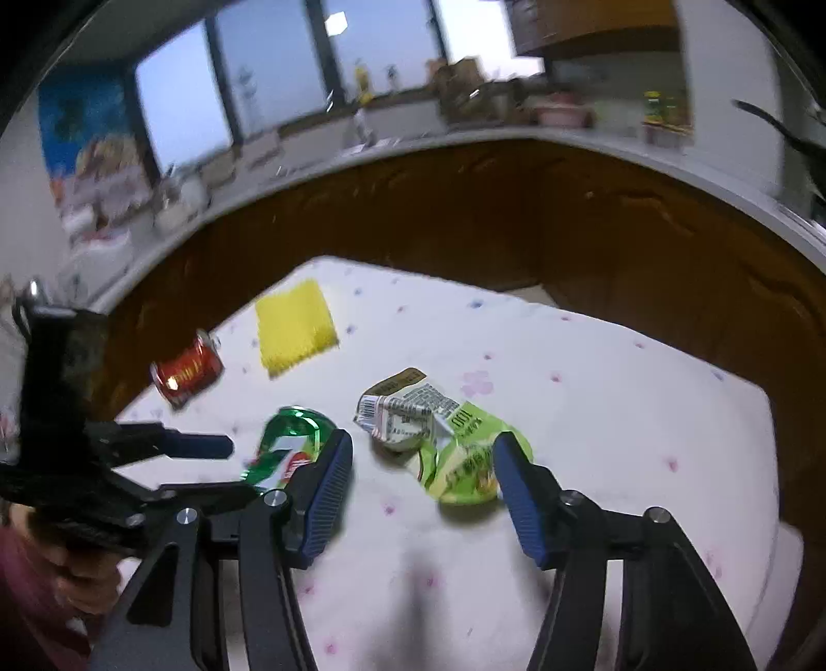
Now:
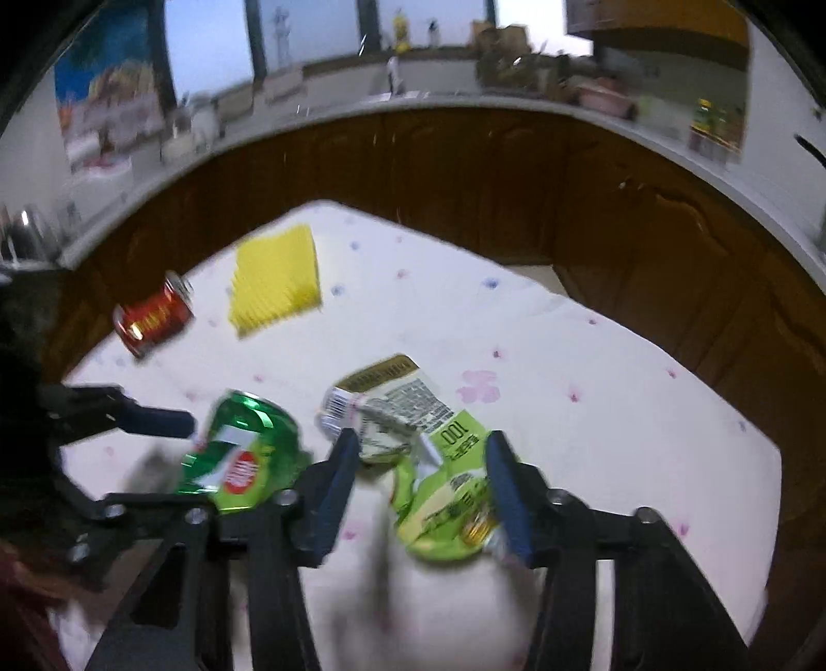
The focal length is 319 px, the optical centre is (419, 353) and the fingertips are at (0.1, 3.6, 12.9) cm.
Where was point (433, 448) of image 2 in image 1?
[446, 424]
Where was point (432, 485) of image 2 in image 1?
[449, 451]
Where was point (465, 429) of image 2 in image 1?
[470, 415]
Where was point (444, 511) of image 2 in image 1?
[461, 467]
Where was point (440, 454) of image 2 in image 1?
[452, 429]
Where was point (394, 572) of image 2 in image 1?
[429, 533]
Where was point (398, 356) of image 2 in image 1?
[409, 369]
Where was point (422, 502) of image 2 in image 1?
[443, 464]
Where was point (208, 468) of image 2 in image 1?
[266, 474]
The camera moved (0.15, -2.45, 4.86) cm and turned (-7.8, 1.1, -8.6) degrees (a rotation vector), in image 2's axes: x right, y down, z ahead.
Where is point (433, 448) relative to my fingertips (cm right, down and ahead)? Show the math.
In image 1: (446, 424)
Lens distortion: small
Without the rotation = (446, 424) rotated by (7.8, -1.1, 8.6) degrees = (432, 382)
Shift in y = 382 - 448 = -66 px
Pixels from centre = 382 - 353 = 29 px
Depth = (focal length * move down - pixels from centre * move ahead) / shift = (319 * (-2.45) - 29 * 4.86) / (-66) = (-781.55 - 140.94) / (-66) = -922.49 / (-66) = 14.0 cm
Right of the camera ≈ 0.7 cm
Down from the camera ≈ 4.3 cm
Offset = (right, down, depth) - fingertips = (0.7, 4.3, 14.0) - (0.1, 3.6, 12.9) = (0.6, 0.7, 1.1) cm
Is that point where the fingertips would close? maybe
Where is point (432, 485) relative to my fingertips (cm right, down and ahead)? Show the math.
In image 1: (449, 451)
Lens distortion: small
Without the rotation = (449, 451) rotated by (7.8, -1.1, 8.6) degrees = (431, 408)
Shift in y = 408 - 485 = -77 px
Pixels from centre = 408 - 353 = 55 px
Depth = (focal length * move down - pixels from centre * move ahead) / shift = (319 * (-2.45) - 55 * 4.86) / (-77) = (-781.55 - 267.3) / (-77) = -1048.85 / (-77) = 13.6 cm
Right of the camera ≈ 0.6 cm
Down from the camera ≈ 6.0 cm
Offset = (right, down, depth) - fingertips = (0.6, 6.0, 13.6) - (0.1, 3.6, 12.9) = (0.5, 2.4, 0.7) cm
Is that point where the fingertips would close? no
